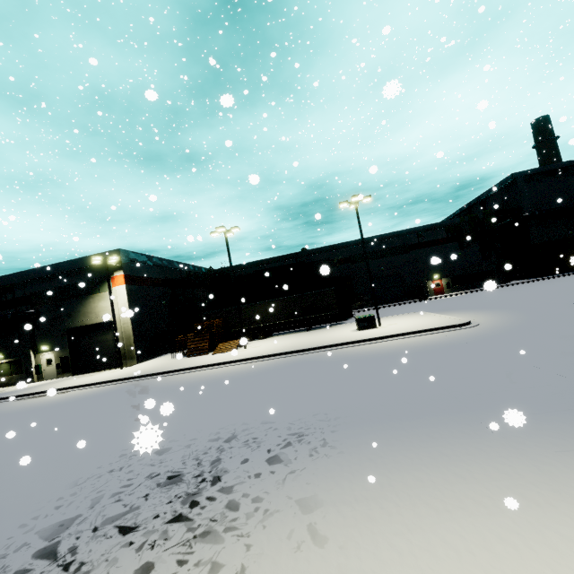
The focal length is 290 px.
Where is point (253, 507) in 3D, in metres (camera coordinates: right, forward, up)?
(-0.56, 4.76, -3.65)

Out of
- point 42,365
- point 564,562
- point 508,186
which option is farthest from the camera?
point 508,186

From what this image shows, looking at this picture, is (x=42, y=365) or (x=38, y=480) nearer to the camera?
(x=38, y=480)

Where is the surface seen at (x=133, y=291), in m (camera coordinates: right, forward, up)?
(-15.01, 28.02, -0.48)

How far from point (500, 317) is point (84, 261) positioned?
112 feet

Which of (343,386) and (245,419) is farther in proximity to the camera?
(343,386)

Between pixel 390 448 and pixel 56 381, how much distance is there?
96.6 ft

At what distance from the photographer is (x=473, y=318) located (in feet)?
62.4

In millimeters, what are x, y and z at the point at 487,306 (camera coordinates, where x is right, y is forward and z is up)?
(16610, 23781, -1598)

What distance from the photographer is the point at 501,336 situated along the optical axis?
42.5 ft

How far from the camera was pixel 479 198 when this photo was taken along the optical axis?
5141 centimetres

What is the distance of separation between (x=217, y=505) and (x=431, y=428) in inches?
180

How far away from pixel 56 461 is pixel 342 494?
8.45m

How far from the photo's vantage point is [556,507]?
3.72m

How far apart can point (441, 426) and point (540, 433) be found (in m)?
1.64

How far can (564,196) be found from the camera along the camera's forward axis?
41.6 m

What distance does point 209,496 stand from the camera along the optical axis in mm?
5273

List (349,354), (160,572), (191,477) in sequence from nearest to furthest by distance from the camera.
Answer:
(160,572) < (191,477) < (349,354)

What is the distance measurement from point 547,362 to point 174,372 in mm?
18919

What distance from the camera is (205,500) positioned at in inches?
204

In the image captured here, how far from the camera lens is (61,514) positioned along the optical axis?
220 inches

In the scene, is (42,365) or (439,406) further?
(42,365)

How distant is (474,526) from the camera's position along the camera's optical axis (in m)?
3.64
